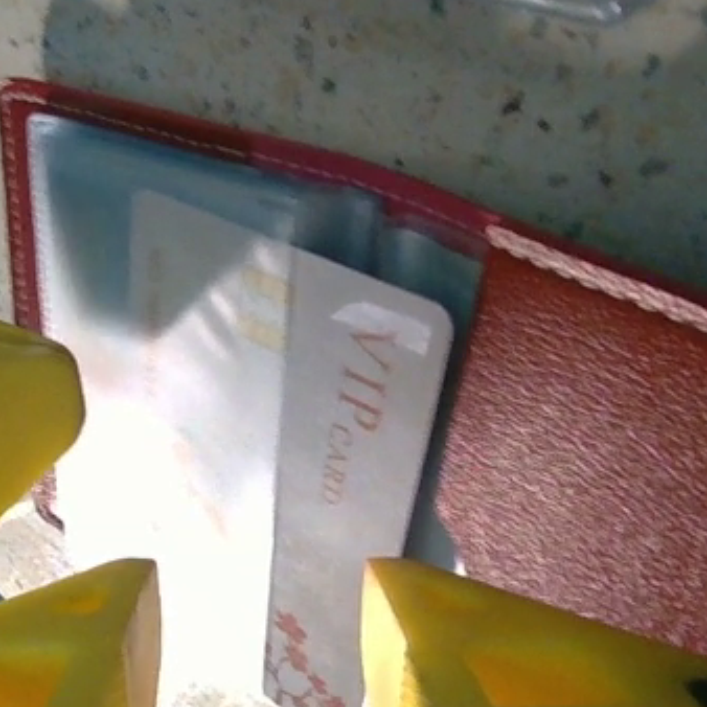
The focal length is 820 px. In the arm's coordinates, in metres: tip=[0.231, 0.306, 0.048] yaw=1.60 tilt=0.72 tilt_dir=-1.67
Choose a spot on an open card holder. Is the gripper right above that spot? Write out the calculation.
Open card holder: pixel (664, 454)
Going straight down, the gripper lands at: (395, 485)
Gap right in the image ≈ 0.033 m
Gap up in the image ≈ 0.017 m
Image right, in the arm's axes = (cos(yaw), sin(yaw)) = (cos(1.60), sin(1.60)) = (-0.029, 1.000)
Image up, in the arm's axes = (-sin(yaw), cos(yaw)) = (-1.000, -0.029)
Move = gap right × image right + gap up × image up = 0.033 × (-0.029, 1.000) + 0.017 × (-1.000, -0.029) = (-0.018, 0.033) m
New position = tip + move = (0.231, 0.306) + (-0.018, 0.033) = (0.213, 0.339) m
Distance to move = √((-0.018)² + 0.033²) = 0.038 m
Lined up (within 0.02 m)? 0.038 ≥ 0.02, so no
